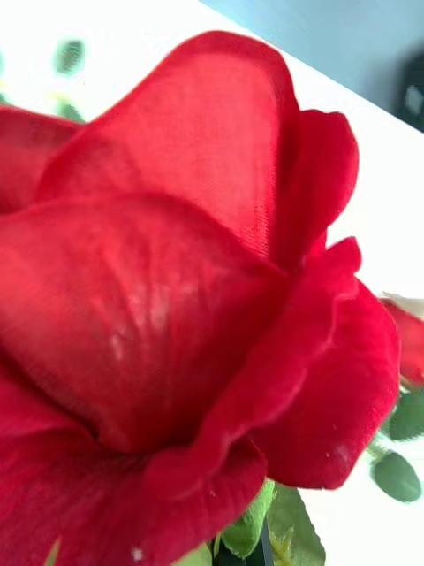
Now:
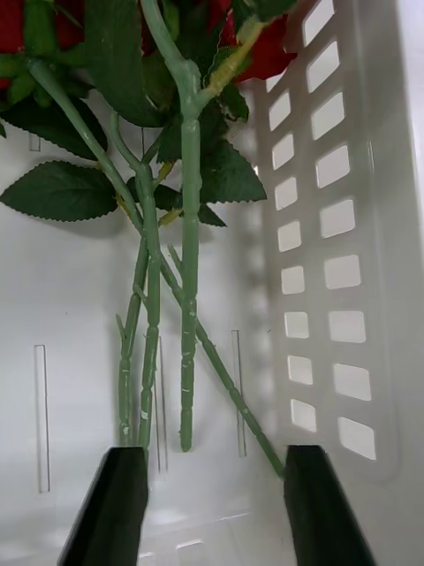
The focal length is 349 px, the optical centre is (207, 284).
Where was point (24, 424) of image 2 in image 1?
out of view
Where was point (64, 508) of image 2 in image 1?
out of view
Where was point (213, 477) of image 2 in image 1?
out of view
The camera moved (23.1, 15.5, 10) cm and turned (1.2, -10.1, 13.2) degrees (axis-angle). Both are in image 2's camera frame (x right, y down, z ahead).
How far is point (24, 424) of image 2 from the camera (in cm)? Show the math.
Same point in image 1: out of view, so can't triangulate
Estimated depth ≈ 17.0 cm
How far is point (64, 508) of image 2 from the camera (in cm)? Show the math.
Same point in image 1: out of view, so can't triangulate
Estimated depth ≈ 17.1 cm
